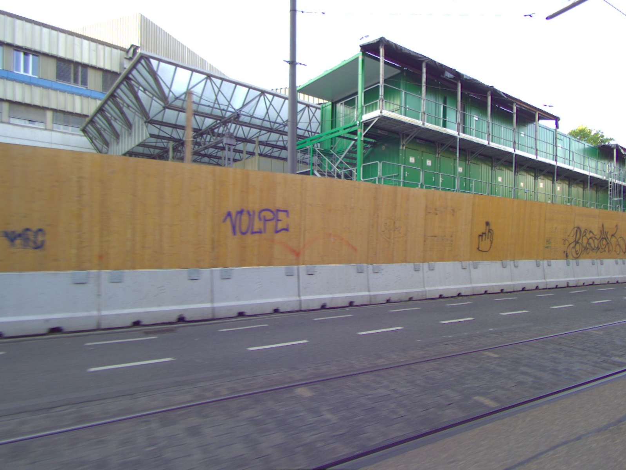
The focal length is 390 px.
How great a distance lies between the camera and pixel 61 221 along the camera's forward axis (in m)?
6.64

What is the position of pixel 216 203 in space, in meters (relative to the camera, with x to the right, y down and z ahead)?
(-1.99, -0.62, 7.93)

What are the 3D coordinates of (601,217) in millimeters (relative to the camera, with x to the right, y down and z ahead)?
(12308, -703, 16334)

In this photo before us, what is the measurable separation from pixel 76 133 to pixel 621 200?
1775 inches

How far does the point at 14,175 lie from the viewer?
20.7 ft

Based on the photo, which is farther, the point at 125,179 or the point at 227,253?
the point at 227,253

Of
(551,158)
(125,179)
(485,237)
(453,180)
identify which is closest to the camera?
(125,179)

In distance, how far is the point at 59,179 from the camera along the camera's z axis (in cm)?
661

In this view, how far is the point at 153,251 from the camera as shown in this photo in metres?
7.39

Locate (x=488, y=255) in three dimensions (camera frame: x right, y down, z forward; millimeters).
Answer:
(5665, 635, 12427)

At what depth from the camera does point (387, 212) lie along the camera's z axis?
1022cm

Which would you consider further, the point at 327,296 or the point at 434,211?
the point at 434,211

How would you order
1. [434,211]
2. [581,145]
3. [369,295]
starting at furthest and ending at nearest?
[581,145], [434,211], [369,295]

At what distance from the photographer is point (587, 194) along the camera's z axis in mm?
28998

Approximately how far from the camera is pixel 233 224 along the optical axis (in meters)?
8.15

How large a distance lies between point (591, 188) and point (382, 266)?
2751 cm

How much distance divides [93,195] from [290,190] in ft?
12.7

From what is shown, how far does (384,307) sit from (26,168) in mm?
7455

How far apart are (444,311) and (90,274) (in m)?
7.11

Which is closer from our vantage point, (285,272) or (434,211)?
(285,272)

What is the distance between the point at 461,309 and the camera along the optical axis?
8692 millimetres

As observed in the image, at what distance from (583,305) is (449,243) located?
3623 millimetres

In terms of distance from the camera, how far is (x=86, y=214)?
268 inches
